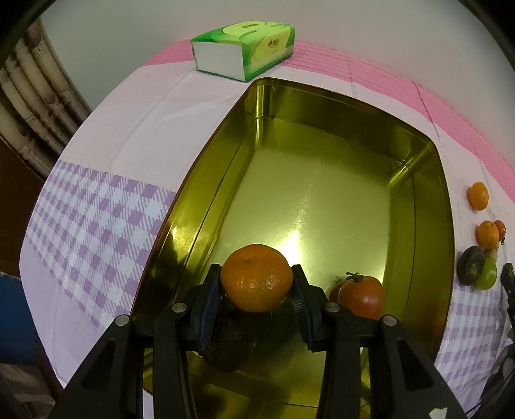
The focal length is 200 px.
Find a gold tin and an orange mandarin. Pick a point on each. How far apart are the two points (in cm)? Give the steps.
Gold tin: at (418, 206), depth ≈ 13.8 cm
Orange mandarin: at (257, 277), depth ≈ 9.6 cm
Gap across the image ≈ 15.5 cm
Depth gap = 13.8 - 9.6 = 4.2 cm
Distance = √(gap across the image² + depth gap²) = √(15.5² + 4.2²) = 16.1 cm
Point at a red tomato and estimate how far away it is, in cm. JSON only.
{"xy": [362, 297], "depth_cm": 9.8}
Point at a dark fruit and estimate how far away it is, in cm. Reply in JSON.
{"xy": [230, 345], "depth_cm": 8.8}
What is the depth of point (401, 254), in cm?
13.1
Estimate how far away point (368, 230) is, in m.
0.140
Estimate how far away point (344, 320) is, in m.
0.065
